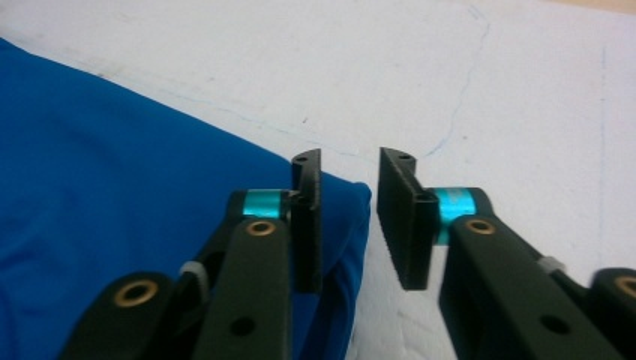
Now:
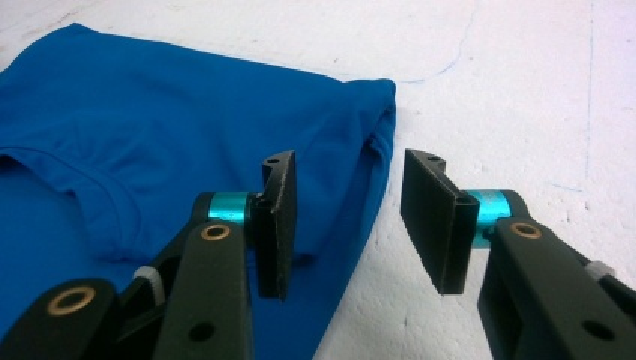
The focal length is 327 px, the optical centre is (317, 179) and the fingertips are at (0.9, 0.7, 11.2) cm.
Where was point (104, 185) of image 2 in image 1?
out of view
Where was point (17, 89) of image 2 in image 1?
out of view
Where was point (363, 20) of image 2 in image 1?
[343, 64]
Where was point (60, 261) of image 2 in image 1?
out of view
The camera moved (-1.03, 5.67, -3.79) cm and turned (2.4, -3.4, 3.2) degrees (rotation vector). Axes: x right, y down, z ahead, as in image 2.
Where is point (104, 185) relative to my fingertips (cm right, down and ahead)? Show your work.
In image 1: out of view, so can't triangulate
Depth by eye ≈ 16.1 cm
Right of the camera = (x - centre x) · depth / focal length = (104 - 317) · 16.1 / 327 = -10.5 cm
Down from the camera = (y - centre y) · depth / focal length = (185 - 179) · 16.1 / 327 = 0.3 cm
From the fingertips = (right, down, depth) - fingertips = (-10.5, 0.3, 16.1) - (0.9, 0.7, 11.2) = (-11.4, -0.4, 4.9) cm
Between the fingers? no
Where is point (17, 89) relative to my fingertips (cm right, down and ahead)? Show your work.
In image 1: out of view, so can't triangulate
Depth by eye ≈ 23.1 cm
Right of the camera ≈ -21.4 cm
Down from the camera ≈ -6.4 cm
From the fingertips = (right, down, depth) - fingertips = (-21.4, -6.4, 23.1) - (0.9, 0.7, 11.2) = (-22.3, -7.1, 11.9) cm
Between the fingers? no
